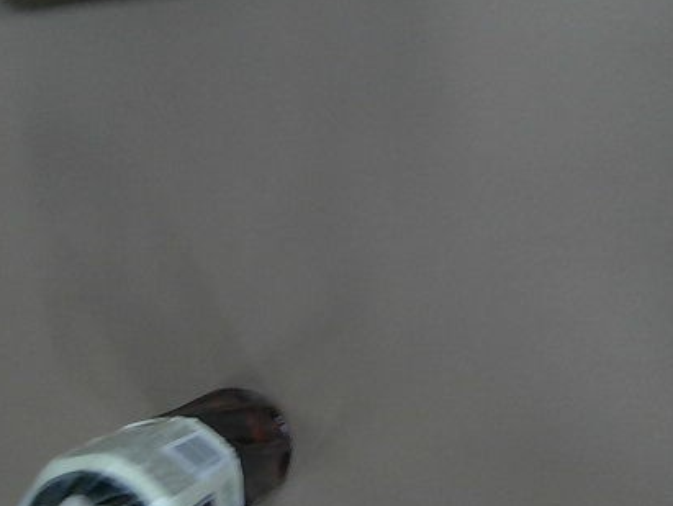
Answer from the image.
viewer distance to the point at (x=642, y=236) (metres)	0.385
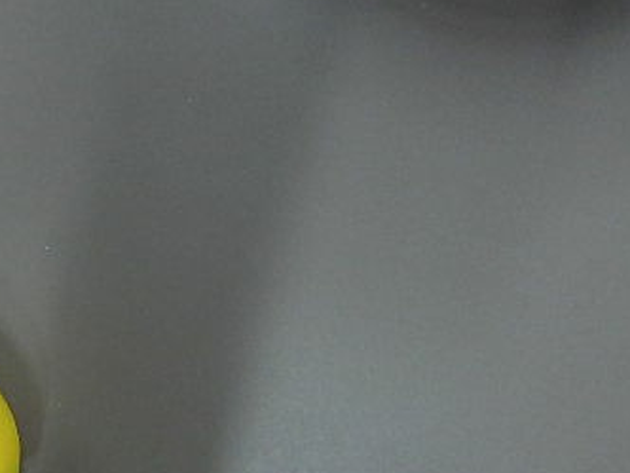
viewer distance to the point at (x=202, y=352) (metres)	0.394
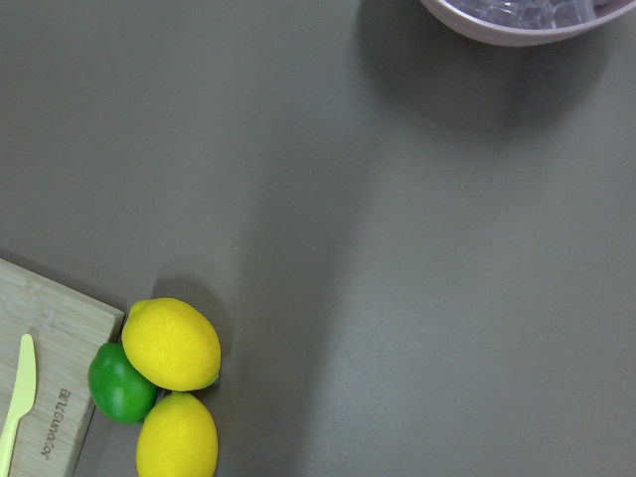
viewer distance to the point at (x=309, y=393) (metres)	0.404
